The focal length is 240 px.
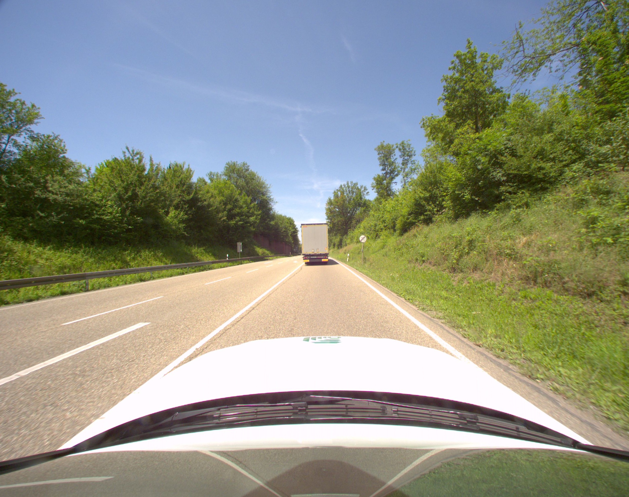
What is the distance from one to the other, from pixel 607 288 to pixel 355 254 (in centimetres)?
2608

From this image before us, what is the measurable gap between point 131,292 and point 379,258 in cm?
1484

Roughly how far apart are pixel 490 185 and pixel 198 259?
24094mm

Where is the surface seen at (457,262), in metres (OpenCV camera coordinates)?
(5.08, 0.55, 8.60)

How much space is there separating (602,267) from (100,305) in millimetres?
12669

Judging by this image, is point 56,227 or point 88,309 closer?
point 88,309

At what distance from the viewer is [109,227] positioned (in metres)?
15.6

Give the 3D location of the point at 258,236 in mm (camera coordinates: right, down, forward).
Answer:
(-14936, -2650, 57853)

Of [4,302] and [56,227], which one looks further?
[56,227]

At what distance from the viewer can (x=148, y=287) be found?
11.1m

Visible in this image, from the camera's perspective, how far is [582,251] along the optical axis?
514cm

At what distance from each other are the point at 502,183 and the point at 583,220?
4286mm

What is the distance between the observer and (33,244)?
12018 mm

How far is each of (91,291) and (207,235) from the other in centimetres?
1909

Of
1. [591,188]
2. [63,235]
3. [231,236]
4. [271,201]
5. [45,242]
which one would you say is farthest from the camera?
[271,201]

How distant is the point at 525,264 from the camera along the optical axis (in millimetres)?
5856

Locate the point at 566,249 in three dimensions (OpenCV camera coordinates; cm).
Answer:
(575, 5, 546)

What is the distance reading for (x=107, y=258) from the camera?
1432 cm

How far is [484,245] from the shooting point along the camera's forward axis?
25.5ft

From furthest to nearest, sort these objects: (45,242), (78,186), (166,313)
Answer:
(78,186)
(45,242)
(166,313)

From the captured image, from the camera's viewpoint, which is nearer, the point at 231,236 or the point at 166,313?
the point at 166,313

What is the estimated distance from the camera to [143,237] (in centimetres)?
1940

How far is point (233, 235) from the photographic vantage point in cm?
3566
